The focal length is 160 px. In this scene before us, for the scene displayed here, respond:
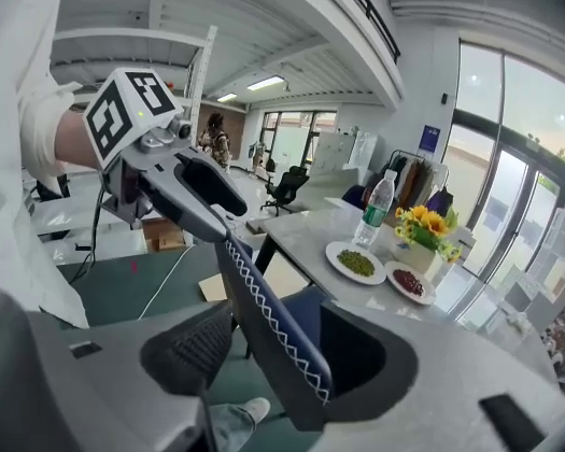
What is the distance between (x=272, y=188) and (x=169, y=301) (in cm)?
272.0

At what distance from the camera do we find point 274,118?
514.2 centimetres

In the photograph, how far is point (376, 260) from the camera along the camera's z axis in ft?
1.276

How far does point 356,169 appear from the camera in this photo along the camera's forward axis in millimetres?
2840

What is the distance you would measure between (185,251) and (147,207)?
52.57 inches

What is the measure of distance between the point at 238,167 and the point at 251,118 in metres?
2.017

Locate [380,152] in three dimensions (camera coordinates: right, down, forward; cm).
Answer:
(199.8, -147.6, 287.3)

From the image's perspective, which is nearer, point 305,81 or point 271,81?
point 271,81

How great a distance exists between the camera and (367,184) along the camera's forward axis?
2909mm

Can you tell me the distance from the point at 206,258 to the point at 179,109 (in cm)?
131.7

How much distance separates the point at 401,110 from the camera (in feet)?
7.849

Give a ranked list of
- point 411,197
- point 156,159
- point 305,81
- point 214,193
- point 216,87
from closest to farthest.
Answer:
point 156,159, point 214,193, point 411,197, point 305,81, point 216,87

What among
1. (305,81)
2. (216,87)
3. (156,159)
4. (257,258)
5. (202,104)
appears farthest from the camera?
(202,104)

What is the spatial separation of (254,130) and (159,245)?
5.773m

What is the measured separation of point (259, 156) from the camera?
562.3 centimetres

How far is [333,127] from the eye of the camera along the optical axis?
12.299 feet

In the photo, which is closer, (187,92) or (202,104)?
(187,92)

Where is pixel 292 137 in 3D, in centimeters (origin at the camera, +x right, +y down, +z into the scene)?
(33.2, -282.5, 478.8)

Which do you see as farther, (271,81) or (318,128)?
(318,128)

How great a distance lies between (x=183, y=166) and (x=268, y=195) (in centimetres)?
423.4

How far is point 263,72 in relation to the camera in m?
2.745

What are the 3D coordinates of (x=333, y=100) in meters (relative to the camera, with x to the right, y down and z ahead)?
(1.287, -3.078, 3.342)

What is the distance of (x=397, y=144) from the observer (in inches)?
102.77
